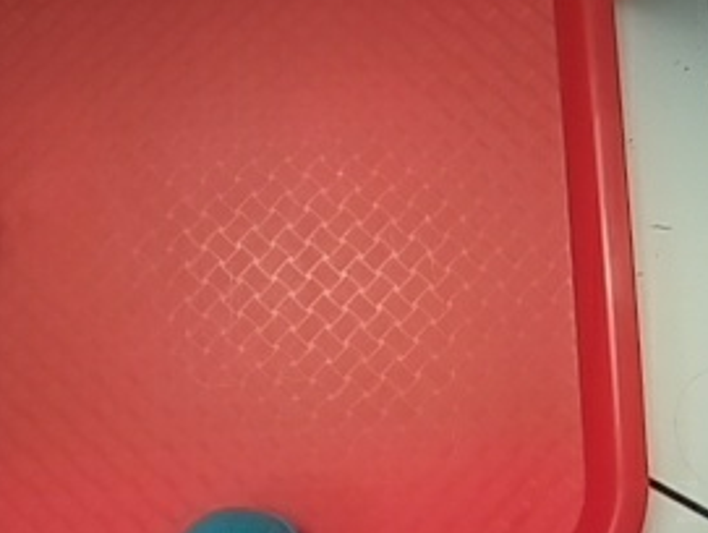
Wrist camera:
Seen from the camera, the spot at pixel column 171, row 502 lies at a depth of 28.5cm.
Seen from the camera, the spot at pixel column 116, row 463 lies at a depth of 29.0cm.
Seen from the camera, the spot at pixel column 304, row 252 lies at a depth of 30.0cm.
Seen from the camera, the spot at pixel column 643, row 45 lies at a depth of 31.6cm.
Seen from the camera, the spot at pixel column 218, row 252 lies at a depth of 30.3cm.
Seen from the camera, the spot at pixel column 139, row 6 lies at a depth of 32.7cm.
